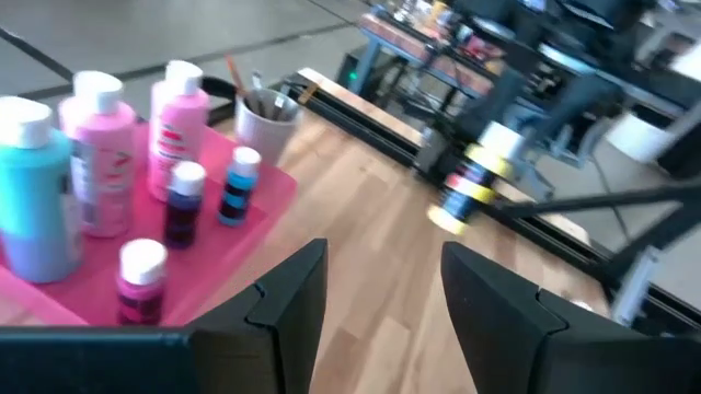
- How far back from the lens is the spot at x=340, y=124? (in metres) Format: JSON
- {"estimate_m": 0.725}
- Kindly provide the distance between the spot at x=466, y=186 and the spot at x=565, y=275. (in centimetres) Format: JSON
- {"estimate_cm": 48.2}
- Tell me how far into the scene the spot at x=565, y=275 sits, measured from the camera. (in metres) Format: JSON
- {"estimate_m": 0.646}
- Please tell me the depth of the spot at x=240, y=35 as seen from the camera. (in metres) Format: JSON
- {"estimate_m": 3.053}
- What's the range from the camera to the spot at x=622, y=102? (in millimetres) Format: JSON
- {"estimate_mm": 270}
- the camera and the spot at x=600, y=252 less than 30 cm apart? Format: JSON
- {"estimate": false}
